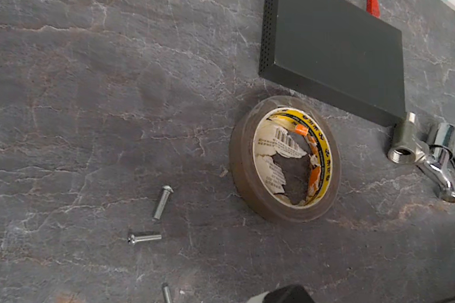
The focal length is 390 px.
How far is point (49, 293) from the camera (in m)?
0.233
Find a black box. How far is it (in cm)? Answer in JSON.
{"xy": [330, 49], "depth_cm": 36.2}
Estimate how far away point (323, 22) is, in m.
0.367
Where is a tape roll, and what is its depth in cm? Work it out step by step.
Position in the image: (284, 146)
Edge pixels: (281, 95), (286, 221)
Size in pixels = sqrt((286 - 281)^2 + (221 - 95)^2) = 126 px
Real size: about 9.7 cm
Depth = focal length * real size / size in pixels = 390 * 9.7 / 126 = 30.0 cm
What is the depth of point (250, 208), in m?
0.312
